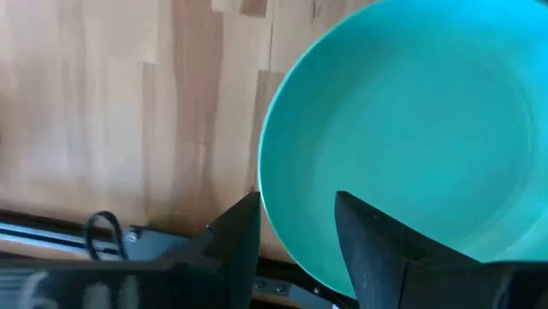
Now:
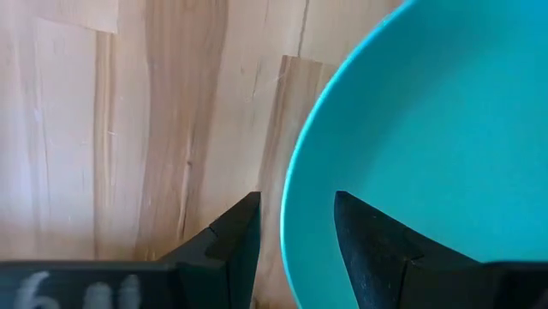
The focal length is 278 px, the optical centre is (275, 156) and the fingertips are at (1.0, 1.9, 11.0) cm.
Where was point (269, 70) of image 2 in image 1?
[250, 81]
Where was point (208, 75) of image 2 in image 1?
[213, 86]
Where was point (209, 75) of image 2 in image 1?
[213, 87]
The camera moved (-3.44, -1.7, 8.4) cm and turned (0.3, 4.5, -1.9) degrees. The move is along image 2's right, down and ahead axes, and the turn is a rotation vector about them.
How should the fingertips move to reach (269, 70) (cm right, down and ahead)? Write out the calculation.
Same point in image 1: (250, 81)
Lens distortion: small
Without the rotation = (250, 81) rotated by (-0.3, -4.5, 1.9) degrees = (230, 81)
Parallax in x = 230 - 269 = -39 px
Pixels from centre = 230 - 275 = -45 px
Depth = (focal length * move right - pixels from centre * move ahead) / parallax = (278 * (-3.44) - (-45) * 8.4) / (-39) = (-956.32 - (-378)) / (-39) = -578.32 / (-39) = 14.8 cm
Right of the camera = (x - centre x) * depth / focal length = (269 - 275) * 14.8 / 278 = -0.3 cm
Down from the camera = (y - centre y) * depth / focal length = (70 - 156) * 14.8 / 278 = -4.6 cm
Offset = (right, down, depth) - fingertips = (-0.3, -4.6, 14.8) - (1.0, 1.9, 11.0) = (-1.3, -6.5, 3.8) cm
Is that point where the fingertips would close? no
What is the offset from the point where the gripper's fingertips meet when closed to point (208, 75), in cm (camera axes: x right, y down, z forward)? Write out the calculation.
Same point in image 1: (213, 86)
Lens distortion: small
Without the rotation = (213, 86) rotated by (-0.3, -4.5, 1.9) degrees = (192, 84)
Parallax in x = 192 - 208 = -16 px
Pixels from centre = 192 - 275 = -83 px
Depth = (focal length * move right - pixels from centre * move ahead) / parallax = (278 * (-3.44) - (-83) * 8.4) / (-16) = (-956.32 - (-697.2)) / (-16) = -259.12 / (-16) = 16.2 cm
Right of the camera = (x - centre x) * depth / focal length = (208 - 275) * 16.2 / 278 = -3.9 cm
Down from the camera = (y - centre y) * depth / focal length = (75 - 156) * 16.2 / 278 = -4.7 cm
Offset = (right, down, depth) - fingertips = (-3.9, -4.7, 16.2) - (1.0, 1.9, 11.0) = (-4.9, -6.6, 5.2) cm
Is that point where the fingertips would close? no
